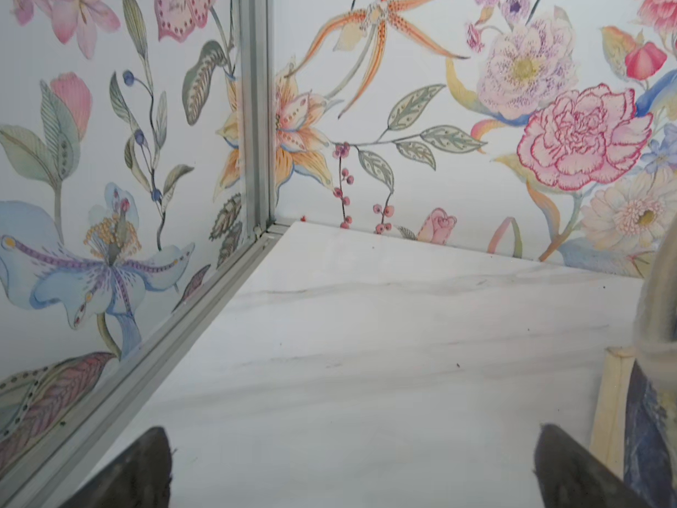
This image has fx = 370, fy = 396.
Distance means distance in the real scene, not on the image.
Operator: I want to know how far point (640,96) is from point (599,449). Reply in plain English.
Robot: The straight-line distance between point (640,96) and point (599,449) is 40.8 centimeters.
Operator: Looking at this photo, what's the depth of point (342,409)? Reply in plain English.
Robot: The image puts point (342,409) at a depth of 28.2 centimeters.
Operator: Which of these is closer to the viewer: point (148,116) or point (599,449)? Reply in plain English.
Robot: Of point (148,116) and point (599,449), the camera is closer to point (599,449).
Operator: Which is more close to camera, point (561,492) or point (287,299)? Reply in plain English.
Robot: Out of point (561,492) and point (287,299), closest to the camera is point (561,492).
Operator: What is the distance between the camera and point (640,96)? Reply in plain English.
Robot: The range from the camera to point (640,96) is 43.6 centimeters.
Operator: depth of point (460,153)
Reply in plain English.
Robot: Point (460,153) has a depth from the camera of 50.7 centimeters.
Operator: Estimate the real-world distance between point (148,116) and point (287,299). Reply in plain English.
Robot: The segment joining point (148,116) and point (287,299) has a length of 21.2 centimeters.
